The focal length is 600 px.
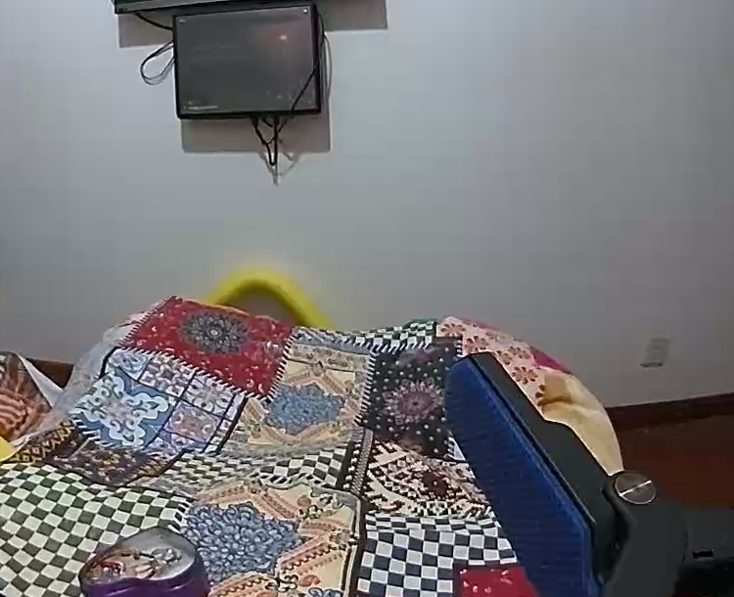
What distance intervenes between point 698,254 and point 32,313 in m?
2.12

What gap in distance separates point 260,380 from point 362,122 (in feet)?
2.91

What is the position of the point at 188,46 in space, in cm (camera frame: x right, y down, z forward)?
(-45.1, -65.8, 143.3)

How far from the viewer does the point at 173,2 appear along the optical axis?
1400 millimetres

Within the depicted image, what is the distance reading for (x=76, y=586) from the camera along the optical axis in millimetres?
435

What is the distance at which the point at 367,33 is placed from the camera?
4.895 ft

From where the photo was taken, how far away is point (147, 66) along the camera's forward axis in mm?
1520

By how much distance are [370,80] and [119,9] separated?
722 mm

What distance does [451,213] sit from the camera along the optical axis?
1638mm

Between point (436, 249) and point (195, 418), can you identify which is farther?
point (436, 249)

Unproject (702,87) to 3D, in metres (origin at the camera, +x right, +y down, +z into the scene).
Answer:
(1.032, -0.537, 1.515)

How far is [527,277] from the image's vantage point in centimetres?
169.3

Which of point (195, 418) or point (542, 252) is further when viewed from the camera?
point (542, 252)

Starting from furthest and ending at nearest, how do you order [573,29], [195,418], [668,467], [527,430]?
1. [668,467]
2. [573,29]
3. [195,418]
4. [527,430]

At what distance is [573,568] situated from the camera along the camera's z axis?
87 millimetres

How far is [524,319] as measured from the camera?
1735mm

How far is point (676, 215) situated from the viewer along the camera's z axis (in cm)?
163.1

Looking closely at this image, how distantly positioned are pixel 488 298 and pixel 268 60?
89.0 cm

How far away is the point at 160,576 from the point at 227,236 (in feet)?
4.36

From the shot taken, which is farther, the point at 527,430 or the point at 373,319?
the point at 373,319

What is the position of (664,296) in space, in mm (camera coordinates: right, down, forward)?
(926, 31, 1711)

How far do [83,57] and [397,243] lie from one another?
105.5 centimetres

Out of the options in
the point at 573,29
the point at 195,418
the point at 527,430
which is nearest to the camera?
the point at 527,430
